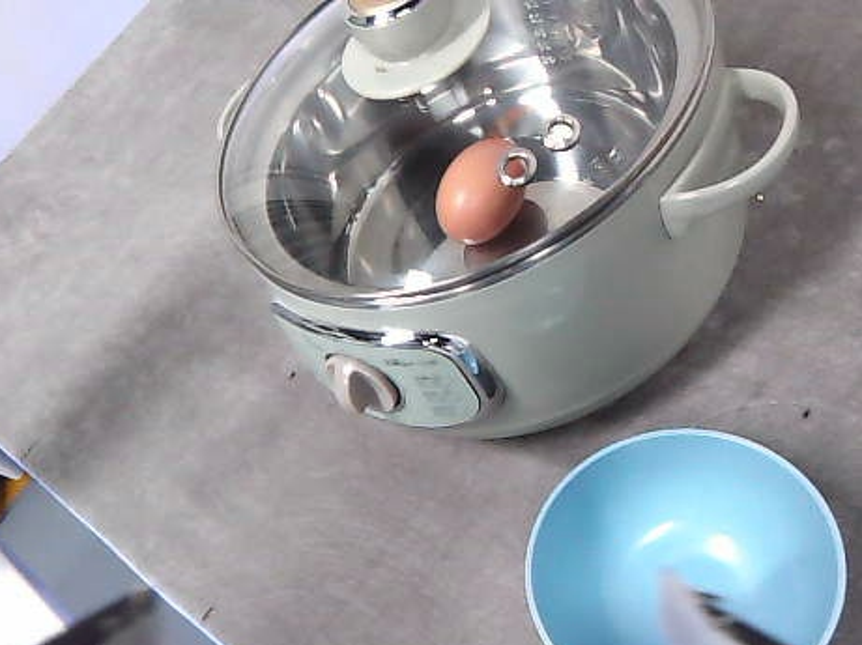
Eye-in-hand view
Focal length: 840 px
[request] If a wipe transition reveals the image starting from the right edge, is the gripper revealed after or before the lid?
[reply] after
[request] One statement says the blue plate at <705, 505> is right of the image centre; another says it is left. Which should be accepted, the second or the first?
[reply] the first
[request] Suppose the gripper grabbed at its current spot and missed the lid; from the camera's view, was the lid to the right or left of the miss?
[reply] right
